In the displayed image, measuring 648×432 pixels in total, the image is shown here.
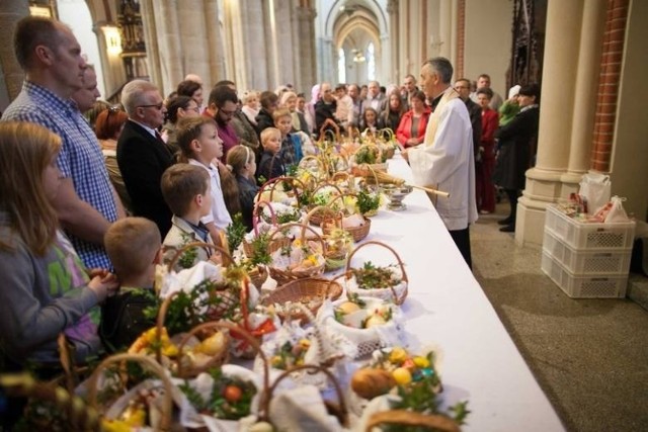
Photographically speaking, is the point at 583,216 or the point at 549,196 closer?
the point at 583,216

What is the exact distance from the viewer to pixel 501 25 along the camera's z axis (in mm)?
9570

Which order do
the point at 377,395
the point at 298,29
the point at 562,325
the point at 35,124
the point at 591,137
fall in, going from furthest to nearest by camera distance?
the point at 298,29 > the point at 591,137 > the point at 562,325 > the point at 35,124 > the point at 377,395

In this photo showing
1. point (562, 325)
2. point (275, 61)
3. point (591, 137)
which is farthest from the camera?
point (275, 61)

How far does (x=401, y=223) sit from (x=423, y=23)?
12.4 m

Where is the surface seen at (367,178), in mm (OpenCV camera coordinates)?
(389, -338, 3979)

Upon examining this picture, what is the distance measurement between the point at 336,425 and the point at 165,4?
7.93 meters

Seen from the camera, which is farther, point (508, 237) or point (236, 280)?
point (508, 237)

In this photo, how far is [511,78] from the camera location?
360 inches

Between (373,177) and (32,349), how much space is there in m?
2.97

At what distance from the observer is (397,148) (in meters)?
6.42

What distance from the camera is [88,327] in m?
1.63

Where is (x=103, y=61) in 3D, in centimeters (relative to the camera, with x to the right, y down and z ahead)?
(-900, -633, 1802)

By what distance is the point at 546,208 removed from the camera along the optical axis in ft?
15.4

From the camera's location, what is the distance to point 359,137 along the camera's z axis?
19.8 feet

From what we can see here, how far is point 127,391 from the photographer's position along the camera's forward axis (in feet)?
4.26

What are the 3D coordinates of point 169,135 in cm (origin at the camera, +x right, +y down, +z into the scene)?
(-141, -74, 403)

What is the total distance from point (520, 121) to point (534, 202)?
1396 millimetres

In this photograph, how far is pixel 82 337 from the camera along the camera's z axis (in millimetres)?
1594

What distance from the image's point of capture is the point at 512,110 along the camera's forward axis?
6727mm

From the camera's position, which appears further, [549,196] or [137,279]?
[549,196]

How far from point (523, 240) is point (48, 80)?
16.5ft

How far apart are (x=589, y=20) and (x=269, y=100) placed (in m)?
3.60
